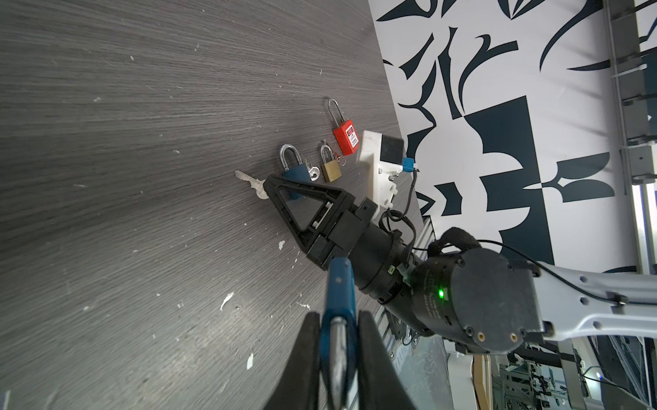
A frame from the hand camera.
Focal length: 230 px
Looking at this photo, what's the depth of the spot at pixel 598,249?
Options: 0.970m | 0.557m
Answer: 0.557m
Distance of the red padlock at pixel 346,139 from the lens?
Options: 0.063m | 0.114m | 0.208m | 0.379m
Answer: 0.379m
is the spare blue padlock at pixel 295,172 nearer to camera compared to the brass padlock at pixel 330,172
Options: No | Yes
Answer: Yes
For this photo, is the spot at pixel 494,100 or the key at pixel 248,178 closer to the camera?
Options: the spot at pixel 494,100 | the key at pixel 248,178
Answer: the key at pixel 248,178
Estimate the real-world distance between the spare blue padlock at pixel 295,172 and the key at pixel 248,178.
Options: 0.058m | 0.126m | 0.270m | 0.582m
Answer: 0.058m
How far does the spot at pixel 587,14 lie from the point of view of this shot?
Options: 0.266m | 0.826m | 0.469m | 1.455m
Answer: 0.469m
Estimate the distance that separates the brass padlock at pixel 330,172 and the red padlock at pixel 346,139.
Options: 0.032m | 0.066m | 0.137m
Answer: 0.066m
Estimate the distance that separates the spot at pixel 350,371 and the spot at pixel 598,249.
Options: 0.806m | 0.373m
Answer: 0.806m
